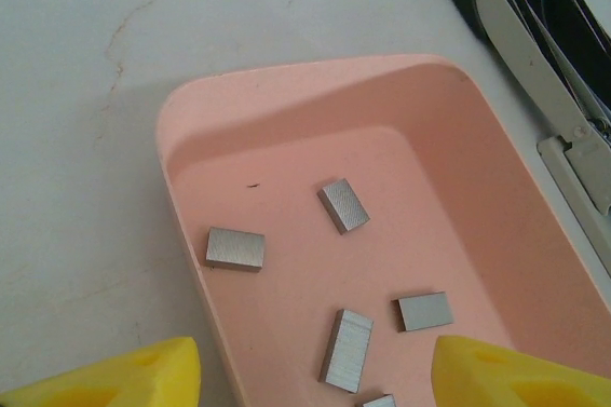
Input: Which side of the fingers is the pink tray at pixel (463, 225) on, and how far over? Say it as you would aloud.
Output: right: three inches
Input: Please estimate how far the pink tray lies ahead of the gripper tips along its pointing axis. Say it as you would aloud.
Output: four inches
